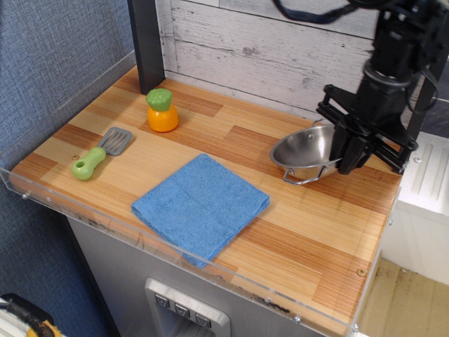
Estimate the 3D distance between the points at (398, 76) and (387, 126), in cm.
5.3
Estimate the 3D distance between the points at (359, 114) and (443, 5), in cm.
11.1
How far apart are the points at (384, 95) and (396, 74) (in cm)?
2.1
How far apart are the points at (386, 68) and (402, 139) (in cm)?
6.4
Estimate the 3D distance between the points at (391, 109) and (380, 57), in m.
0.054
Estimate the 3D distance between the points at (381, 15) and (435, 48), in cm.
4.9
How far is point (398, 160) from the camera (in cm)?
37.2
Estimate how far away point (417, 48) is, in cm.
32.3
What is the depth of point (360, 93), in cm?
36.8
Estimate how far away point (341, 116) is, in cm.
40.6
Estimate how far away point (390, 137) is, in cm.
36.4
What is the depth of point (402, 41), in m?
0.321
